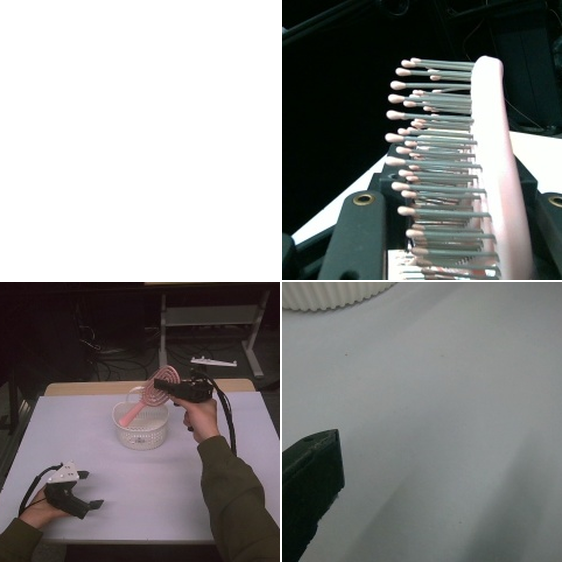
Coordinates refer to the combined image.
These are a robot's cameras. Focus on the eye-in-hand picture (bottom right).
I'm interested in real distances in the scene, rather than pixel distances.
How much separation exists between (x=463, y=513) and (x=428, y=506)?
17 millimetres

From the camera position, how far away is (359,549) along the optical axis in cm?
11.5

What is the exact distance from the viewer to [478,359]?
18.0cm

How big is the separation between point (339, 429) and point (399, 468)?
1.67 inches

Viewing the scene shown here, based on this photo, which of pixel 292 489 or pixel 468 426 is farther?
pixel 468 426

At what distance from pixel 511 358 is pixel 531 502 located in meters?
0.105

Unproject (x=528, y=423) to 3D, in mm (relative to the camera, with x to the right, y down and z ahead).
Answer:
(66, 1, 151)

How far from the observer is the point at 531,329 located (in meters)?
0.201

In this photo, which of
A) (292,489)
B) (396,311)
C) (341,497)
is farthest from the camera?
(396,311)

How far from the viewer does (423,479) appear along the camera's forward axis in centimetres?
13.2

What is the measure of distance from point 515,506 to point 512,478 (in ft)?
0.049

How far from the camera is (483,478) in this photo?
13.2cm

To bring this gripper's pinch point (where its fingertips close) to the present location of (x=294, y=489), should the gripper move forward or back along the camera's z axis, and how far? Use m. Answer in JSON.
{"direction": "back", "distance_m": 0.047}

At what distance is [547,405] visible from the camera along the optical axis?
0.158m

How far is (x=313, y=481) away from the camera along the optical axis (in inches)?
2.89

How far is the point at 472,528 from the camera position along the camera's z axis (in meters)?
0.119

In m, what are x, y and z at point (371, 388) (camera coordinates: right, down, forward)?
(-0.032, -0.021, 0.166)

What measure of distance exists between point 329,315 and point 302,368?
0.059 metres

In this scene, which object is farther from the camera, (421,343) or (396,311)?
(396,311)

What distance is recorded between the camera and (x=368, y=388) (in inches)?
6.52

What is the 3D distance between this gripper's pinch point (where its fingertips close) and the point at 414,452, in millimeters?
38

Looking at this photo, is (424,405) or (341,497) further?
(424,405)

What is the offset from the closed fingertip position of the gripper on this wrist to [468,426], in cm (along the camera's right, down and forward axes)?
(0.9, -0.5, 3.8)

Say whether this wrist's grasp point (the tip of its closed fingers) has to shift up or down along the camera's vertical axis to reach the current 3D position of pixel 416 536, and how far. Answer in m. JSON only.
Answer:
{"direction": "down", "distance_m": 0.046}

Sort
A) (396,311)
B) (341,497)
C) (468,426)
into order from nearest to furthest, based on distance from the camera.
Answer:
(341,497) < (468,426) < (396,311)

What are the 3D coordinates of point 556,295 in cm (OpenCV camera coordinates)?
(12.8, -12.1, 22.9)

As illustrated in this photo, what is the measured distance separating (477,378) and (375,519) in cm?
10.8
